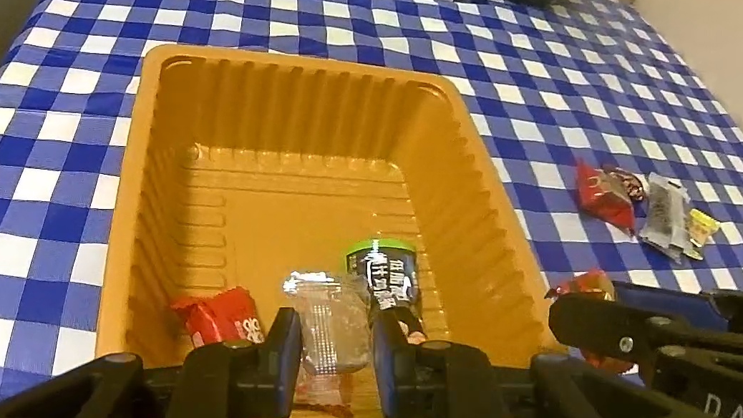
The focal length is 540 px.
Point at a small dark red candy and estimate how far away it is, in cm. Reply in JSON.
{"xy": [220, 318], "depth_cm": 24.9}
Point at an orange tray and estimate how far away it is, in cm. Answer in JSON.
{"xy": [260, 166], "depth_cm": 36.4}
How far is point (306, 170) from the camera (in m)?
0.372
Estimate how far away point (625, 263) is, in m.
0.374
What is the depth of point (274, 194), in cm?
35.1
